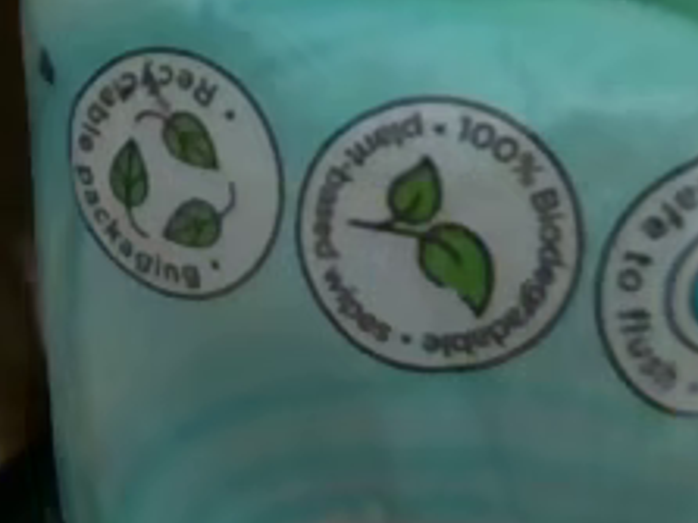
From the viewpoint of this photo, the point at x=76, y=142 is 6.4 centimetres away.
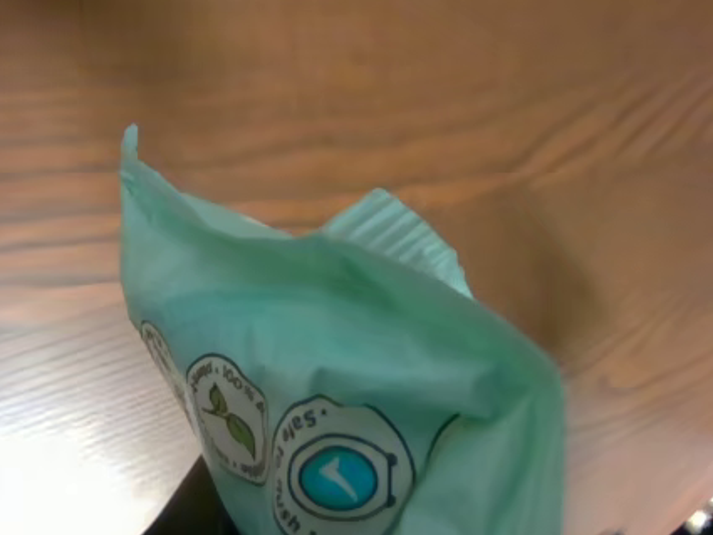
From the viewpoint of this photo, the point at x=339, y=54 is 27.3 centimetres away.
